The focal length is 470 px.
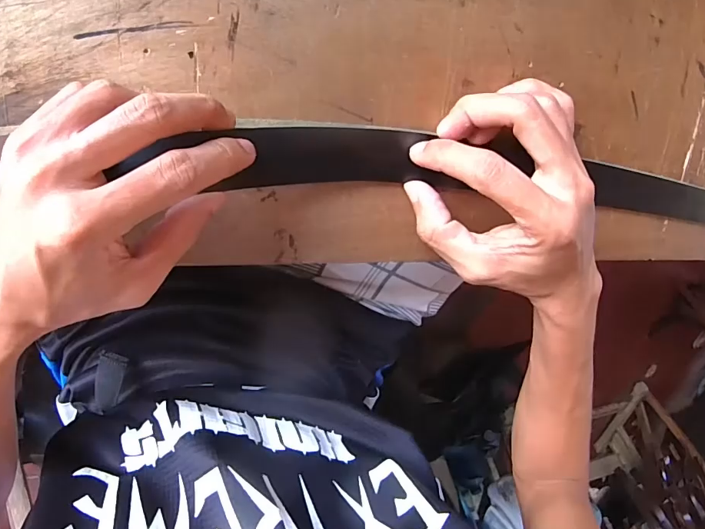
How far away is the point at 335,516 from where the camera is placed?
0.27m

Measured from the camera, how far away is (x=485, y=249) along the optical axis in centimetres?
24.6

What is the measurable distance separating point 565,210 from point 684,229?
23.2 cm

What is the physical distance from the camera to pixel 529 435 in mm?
359

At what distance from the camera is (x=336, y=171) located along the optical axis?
24.8cm

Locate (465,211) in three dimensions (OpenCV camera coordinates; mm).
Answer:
(67, -31, 275)

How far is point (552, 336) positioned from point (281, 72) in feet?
0.75

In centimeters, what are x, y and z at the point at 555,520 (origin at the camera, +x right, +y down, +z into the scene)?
(16.5, 19.6, 30.6)

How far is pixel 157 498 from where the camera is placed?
255mm

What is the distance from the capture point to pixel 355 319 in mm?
444

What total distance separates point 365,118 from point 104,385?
0.901 ft

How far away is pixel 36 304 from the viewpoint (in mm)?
166

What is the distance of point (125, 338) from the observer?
1.248 ft

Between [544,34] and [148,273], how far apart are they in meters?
0.24

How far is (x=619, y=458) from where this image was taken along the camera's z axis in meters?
1.97

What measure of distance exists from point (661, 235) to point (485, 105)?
230 mm

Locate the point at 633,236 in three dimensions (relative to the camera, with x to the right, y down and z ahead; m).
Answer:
(0.222, -0.023, 0.324)
